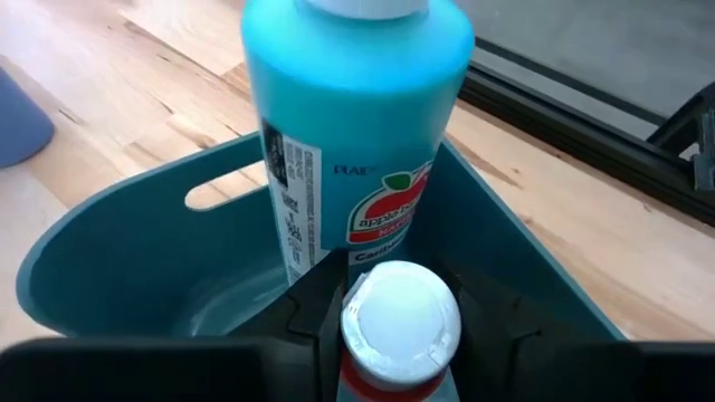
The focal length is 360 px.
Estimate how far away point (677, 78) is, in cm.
152.4
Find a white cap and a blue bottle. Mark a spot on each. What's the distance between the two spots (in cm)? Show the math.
White cap: pixel (400, 312), depth: about 7.9 cm
Blue bottle: pixel (359, 61), depth: about 6.0 cm
Difference across the image: about 4.8 cm
Depth difference = 7.9 - 6.0 = 1.9 cm
Straight-line distance = sqrt(difference across the image^2 + depth difference^2) = sqrt(4.8^2 + 1.9^2) = 5.2 cm
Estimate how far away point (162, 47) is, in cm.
28.7
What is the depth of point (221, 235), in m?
0.16
